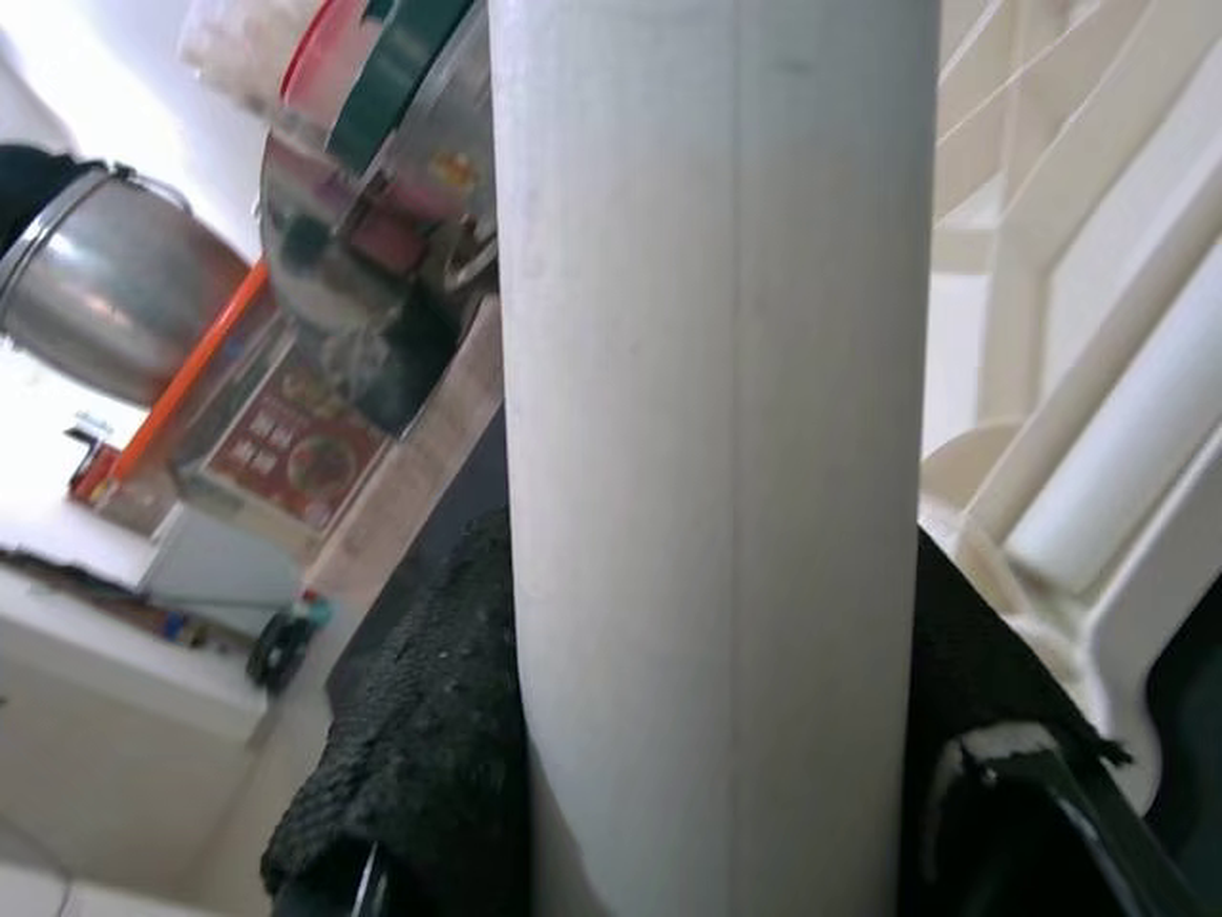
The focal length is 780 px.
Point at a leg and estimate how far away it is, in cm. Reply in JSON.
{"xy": [709, 478], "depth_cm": 5.5}
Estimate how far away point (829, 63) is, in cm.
5.4
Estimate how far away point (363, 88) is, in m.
0.721
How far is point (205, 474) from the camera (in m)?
1.001
